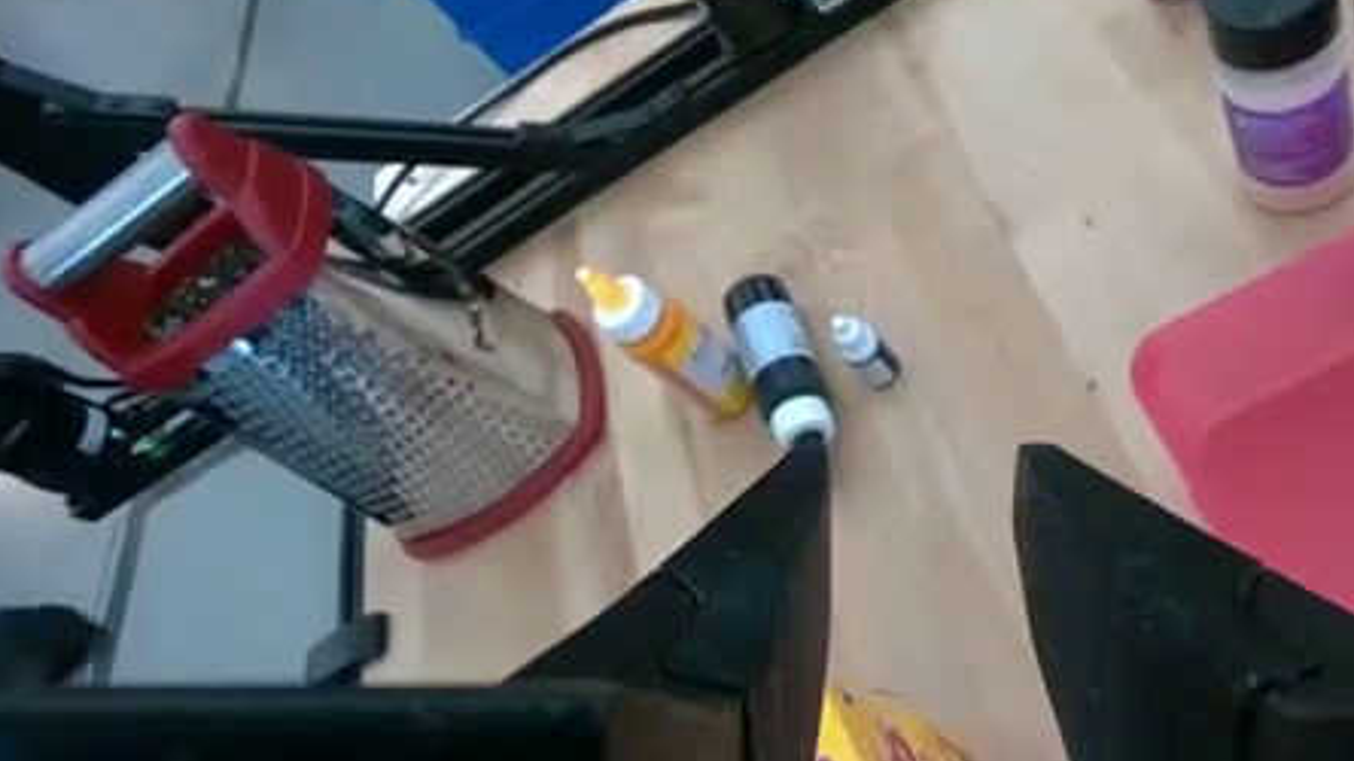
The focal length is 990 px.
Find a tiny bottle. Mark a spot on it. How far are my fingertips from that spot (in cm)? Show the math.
Where the fingertips would meet: pixel (917, 483), depth ≈ 10.9 cm
Tiny bottle: pixel (862, 345), depth ≈ 44.6 cm
Ahead = object depth - fingertip depth = 44.6 - 10.9 = 33.7 cm
Right of the fingertips ≈ 0.8 cm
Down from the fingertips ≈ -0.5 cm
Straight-line distance = sqrt(ahead^2 + right^2 + down^2) = sqrt(33.7^2 + 0.8^2 + (-0.5)^2) = 33.7 cm
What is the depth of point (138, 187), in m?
0.403
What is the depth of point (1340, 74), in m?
0.357
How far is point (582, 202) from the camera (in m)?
0.657
